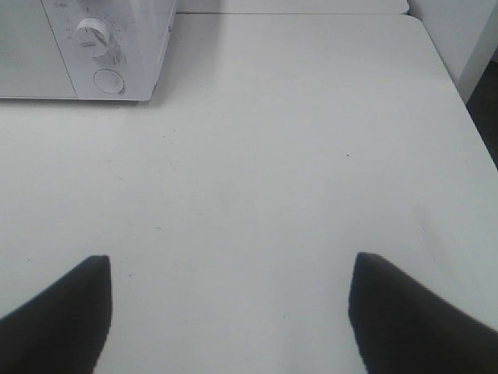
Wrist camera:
Projected onto the approach axis, the distance from the fingertips to the round button seen at column 108, row 79 comes to 409 millimetres.
Relative to my fingers, the round button seen at column 108, row 79 is on my left.
